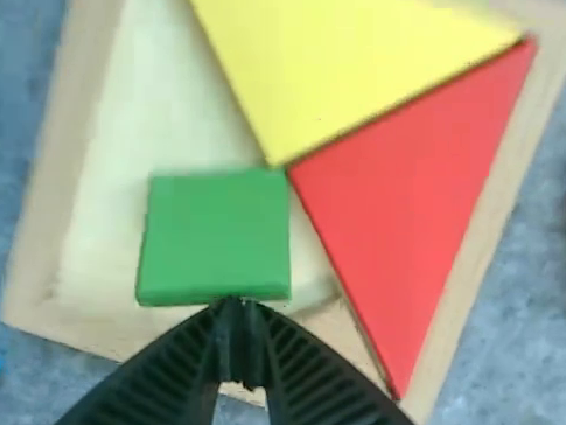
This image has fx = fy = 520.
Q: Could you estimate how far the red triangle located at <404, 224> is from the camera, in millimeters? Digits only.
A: 138
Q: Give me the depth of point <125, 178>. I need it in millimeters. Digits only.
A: 142
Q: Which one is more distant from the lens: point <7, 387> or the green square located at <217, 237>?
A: point <7, 387>
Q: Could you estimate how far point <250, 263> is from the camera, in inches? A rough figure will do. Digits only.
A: 5
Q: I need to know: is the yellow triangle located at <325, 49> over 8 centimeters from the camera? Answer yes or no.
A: Yes
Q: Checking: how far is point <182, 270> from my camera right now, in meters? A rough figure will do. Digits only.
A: 0.12
